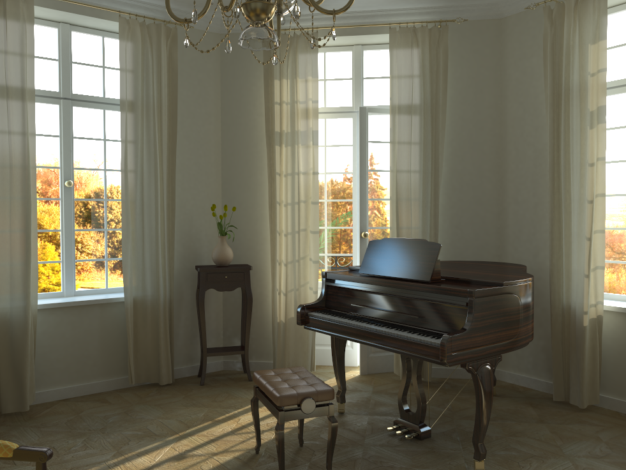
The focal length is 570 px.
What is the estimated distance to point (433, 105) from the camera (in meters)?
5.36

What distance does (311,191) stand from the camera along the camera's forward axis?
5.59 metres

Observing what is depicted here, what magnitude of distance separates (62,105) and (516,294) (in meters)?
4.27

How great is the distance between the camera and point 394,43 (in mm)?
5405

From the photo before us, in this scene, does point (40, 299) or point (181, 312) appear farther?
point (181, 312)

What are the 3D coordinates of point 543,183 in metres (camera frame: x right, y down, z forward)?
(2.08, -0.46, 5.09)

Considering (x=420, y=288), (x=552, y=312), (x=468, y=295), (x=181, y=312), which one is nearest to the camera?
(x=468, y=295)

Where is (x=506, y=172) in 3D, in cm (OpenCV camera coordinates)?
(186, -60, 540)

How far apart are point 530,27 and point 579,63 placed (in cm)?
78

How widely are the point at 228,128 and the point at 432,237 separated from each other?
2.36 meters

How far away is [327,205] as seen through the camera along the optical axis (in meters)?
6.05

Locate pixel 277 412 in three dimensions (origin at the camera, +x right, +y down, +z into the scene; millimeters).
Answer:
(-206, 1038, 3324)

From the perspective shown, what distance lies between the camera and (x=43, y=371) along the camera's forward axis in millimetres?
4929

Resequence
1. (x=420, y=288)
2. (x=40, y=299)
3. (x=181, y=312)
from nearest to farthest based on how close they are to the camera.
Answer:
(x=420, y=288), (x=40, y=299), (x=181, y=312)

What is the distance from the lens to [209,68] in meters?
5.78

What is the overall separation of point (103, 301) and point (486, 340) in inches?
135

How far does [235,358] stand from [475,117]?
3443 millimetres

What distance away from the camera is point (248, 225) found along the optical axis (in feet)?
19.2

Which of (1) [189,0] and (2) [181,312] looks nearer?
(1) [189,0]

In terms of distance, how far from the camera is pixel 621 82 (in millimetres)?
4807

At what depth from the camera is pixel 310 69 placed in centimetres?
557

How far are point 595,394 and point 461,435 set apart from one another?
1.29 metres

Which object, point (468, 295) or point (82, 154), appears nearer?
point (468, 295)
